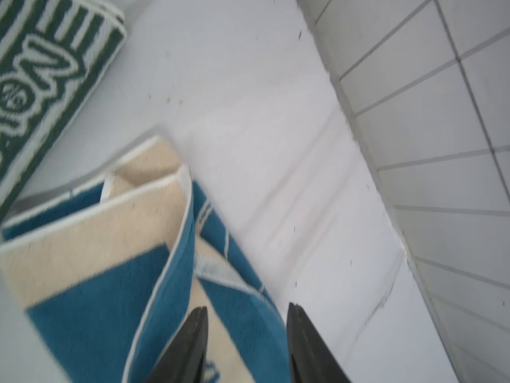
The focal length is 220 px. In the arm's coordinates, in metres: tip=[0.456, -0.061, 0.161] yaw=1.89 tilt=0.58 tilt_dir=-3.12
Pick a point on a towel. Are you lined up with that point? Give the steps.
Towel: pixel (127, 253)
Spot straight below the gripper: (225, 260)
Error right in the image ≈ -0.089 m
Error up in the image ≈ 0.011 m
Image right, in the arm's axes = (cos(yaw), sin(yaw)) = (cos(1.89), sin(1.89)) = (-0.314, 0.949)
Image up, in the arm's axes = (-sin(yaw), cos(yaw)) = (-0.949, -0.314)
Move = error right × image right + error up × image up = -0.089 × (-0.314, 0.949) + 0.011 × (-0.949, -0.314) = (0.018, -0.088) m
Target = tip + move = (0.456, -0.061) + (0.018, -0.088) = (0.474, -0.149) m
Distance to move = √(0.018² + (-0.088)²) = 0.090 m
Lined up (within 0.02 m)? 0.090 ≥ 0.02, so no
